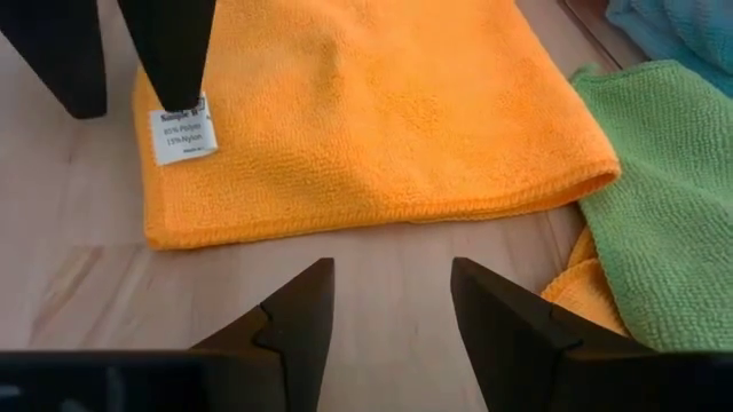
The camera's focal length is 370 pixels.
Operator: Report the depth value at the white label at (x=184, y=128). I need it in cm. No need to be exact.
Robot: 14 cm
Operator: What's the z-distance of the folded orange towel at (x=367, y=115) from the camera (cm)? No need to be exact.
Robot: 16 cm
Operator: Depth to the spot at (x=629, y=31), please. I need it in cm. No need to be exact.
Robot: 22 cm
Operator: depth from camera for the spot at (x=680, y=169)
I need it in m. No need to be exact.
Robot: 0.16 m
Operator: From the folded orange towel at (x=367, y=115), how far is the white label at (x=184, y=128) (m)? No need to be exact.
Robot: 0.07 m
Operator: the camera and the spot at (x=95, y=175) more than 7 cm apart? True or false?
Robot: true
